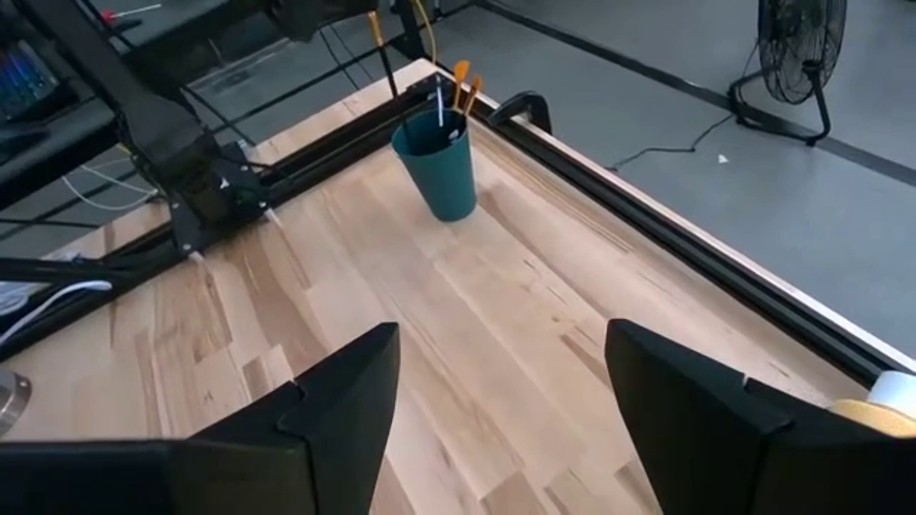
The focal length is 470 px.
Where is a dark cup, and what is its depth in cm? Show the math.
Location: (444, 163)
Endpoints: (427, 112), (440, 219)
Size in pixels = sqrt((440 - 427)^2 + (219 - 112)^2) = 108 px
Physical size: about 11.8 cm
Distance from the camera = focal length * physical size / size in pixels = 470 * 11.8 / 108 = 51.4 cm
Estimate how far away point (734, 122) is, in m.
1.810
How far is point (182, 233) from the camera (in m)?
0.594
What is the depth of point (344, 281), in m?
0.520
